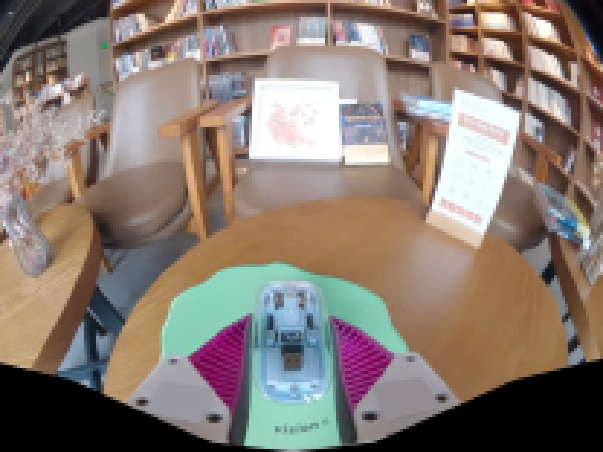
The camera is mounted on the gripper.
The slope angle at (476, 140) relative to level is 90°.
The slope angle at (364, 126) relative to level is 57°.
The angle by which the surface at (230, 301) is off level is 1°.
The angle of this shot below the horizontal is 38°.
